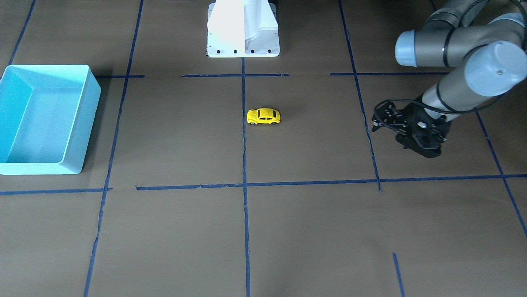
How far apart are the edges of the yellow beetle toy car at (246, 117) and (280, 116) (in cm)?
10.8
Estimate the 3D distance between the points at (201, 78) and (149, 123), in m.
0.231
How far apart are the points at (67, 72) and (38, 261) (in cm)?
55.1
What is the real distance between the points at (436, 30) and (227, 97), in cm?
61.2
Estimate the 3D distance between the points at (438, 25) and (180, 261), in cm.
80.9
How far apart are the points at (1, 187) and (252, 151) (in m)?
0.713
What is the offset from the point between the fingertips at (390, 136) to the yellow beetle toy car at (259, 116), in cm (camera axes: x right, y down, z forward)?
-33.9, -7.3, 16.8
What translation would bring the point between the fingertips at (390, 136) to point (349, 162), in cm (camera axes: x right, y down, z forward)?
-5.8, 7.3, 15.0
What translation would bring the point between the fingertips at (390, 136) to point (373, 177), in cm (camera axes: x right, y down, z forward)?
0.8, 11.6, 13.4
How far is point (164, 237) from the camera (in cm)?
76.3
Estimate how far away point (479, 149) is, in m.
0.916
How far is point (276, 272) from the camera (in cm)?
74.5
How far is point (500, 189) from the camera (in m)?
0.865
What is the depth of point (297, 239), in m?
0.778
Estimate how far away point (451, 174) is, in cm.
87.8
